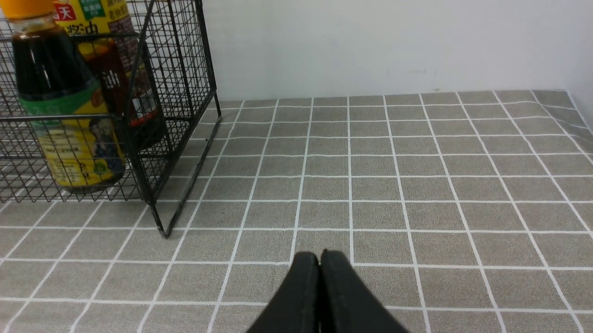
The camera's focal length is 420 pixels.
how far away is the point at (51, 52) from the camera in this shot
30.2 centimeters
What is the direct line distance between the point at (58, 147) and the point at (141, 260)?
11.0 centimeters
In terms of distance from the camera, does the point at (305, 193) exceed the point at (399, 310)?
Yes
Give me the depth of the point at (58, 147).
33.0 centimeters
